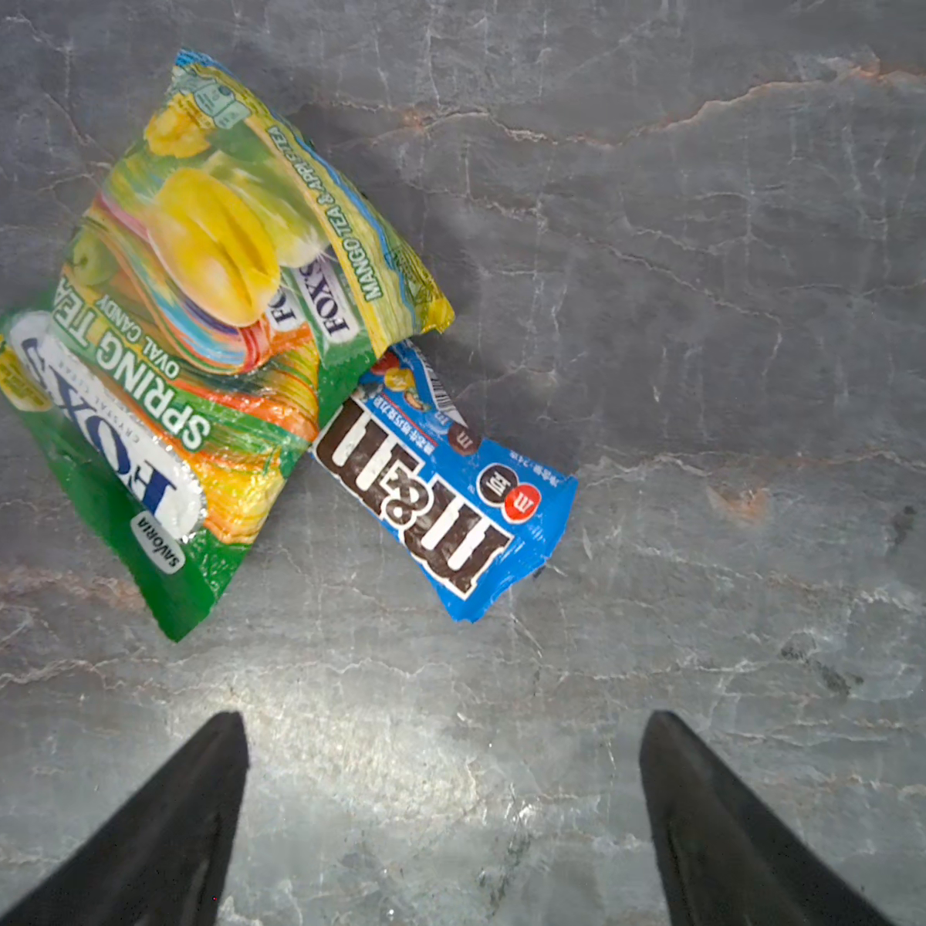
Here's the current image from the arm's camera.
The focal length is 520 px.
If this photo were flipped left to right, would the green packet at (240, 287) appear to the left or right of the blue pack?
right
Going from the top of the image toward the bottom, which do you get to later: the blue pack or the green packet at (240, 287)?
the blue pack
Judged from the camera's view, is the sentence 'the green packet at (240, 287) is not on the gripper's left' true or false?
false
